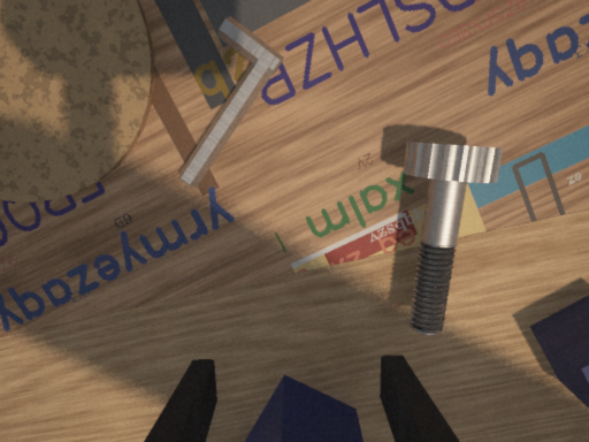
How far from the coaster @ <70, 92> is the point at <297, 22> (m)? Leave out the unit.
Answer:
0.080
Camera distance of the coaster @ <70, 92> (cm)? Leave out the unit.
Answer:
13.1
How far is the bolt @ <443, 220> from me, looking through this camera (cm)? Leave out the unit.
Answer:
12.4
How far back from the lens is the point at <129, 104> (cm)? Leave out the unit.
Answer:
13.2
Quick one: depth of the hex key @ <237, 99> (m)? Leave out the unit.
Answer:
0.129
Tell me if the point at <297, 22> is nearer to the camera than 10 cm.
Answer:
Nope
